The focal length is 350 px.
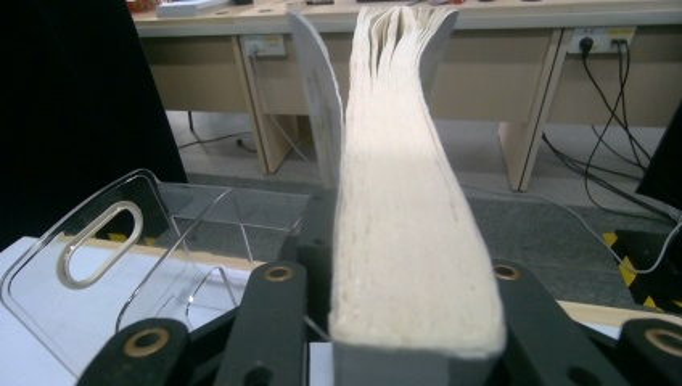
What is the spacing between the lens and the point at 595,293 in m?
1.091

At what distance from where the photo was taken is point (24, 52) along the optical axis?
3.667 feet

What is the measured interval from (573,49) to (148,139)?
1558 millimetres

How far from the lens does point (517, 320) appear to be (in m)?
0.064

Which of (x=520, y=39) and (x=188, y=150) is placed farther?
(x=188, y=150)

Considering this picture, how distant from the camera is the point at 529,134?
4.516 ft

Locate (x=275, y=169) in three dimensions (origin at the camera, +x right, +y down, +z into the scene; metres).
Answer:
(-0.330, -0.122, 1.780)

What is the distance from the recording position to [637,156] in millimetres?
1389

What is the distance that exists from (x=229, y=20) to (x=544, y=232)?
145.2cm

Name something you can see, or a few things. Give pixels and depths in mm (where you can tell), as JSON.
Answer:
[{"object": "page block", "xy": [410, 242]}, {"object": "rack", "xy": [95, 250], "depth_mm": 414}]

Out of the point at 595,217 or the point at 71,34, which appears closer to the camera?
the point at 71,34

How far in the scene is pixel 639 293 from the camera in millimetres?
1059

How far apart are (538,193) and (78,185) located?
1891 mm

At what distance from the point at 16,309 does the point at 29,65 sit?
132.0 cm

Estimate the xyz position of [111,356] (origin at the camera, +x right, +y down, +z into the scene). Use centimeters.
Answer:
(-3.8, 2.7, 5.8)

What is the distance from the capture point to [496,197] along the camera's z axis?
1.511 m

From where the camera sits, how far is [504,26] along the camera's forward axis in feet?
3.764

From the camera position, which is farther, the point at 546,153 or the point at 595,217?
the point at 546,153
